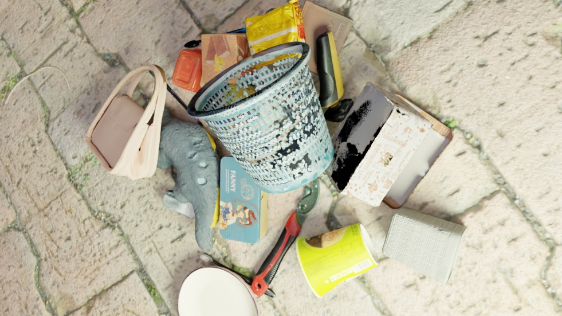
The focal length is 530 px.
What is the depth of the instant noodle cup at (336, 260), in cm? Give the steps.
Opposite edges: (302, 270), (372, 244)
Physical size across the view ~ 13.6 cm
Apparent size = sqrt((372 - 302)**2 + (270 - 244)**2) = 75 px
Depth = focal length * physical size / apparent size = 530 * 13.6 / 75 = 96.1 cm
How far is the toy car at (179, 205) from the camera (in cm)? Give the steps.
Opposite edges: (163, 195), (195, 216)
Physical size across the view ~ 8.0 cm
Apparent size = sqrt((195 - 163)**2 + (216 - 195)**2) = 38 px
Depth = focal length * physical size / apparent size = 530 * 8.0 / 38 = 111.6 cm
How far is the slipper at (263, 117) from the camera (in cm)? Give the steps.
Opposite edges: (212, 116), (311, 116)
Physical size across the view ~ 19.3 cm
Apparent size = 311 - 212 = 99 px
Depth = focal length * physical size / apparent size = 530 * 19.3 / 99 = 103.3 cm
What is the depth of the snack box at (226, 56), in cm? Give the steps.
Opposite edges: (203, 34), (203, 85)
Physical size across the view ~ 10.1 cm
Apparent size = 85 - 34 = 51 px
Depth = focal length * physical size / apparent size = 530 * 10.1 / 51 = 105.0 cm
